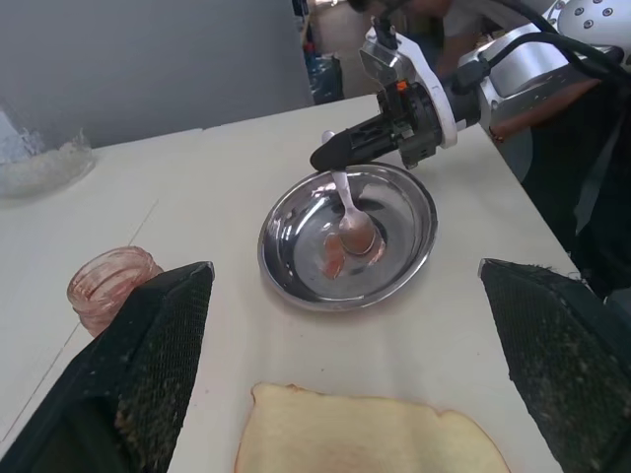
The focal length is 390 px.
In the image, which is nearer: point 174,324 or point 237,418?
point 174,324

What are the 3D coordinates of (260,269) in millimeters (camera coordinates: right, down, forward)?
(-42, 24, 302)

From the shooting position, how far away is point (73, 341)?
31.8 centimetres

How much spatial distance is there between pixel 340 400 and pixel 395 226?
0.508 ft

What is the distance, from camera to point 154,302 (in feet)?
0.233

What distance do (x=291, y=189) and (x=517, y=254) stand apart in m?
0.190

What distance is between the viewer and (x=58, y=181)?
0.579 meters

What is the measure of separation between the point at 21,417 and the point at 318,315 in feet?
0.726

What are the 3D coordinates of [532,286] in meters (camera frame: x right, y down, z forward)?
(0.043, 0.009, 0.077)

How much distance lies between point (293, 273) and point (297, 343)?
5.8 centimetres

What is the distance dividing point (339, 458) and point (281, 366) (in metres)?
0.073

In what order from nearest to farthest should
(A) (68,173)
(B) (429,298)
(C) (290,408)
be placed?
1. (C) (290,408)
2. (B) (429,298)
3. (A) (68,173)

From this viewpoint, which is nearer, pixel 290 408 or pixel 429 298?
pixel 290 408

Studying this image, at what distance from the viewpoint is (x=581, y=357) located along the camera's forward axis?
6.4 cm

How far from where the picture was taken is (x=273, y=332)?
0.280 meters

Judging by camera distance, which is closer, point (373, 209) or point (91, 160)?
point (373, 209)

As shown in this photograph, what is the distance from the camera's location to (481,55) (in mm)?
281

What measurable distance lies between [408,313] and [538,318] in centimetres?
19.5

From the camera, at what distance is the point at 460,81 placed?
0.282 m

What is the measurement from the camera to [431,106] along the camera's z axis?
0.292m

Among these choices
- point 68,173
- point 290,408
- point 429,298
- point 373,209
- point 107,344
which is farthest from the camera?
point 68,173

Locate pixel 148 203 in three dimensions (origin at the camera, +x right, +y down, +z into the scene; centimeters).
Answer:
(-20.7, -4.4, 48.1)

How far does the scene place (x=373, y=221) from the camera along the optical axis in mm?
333
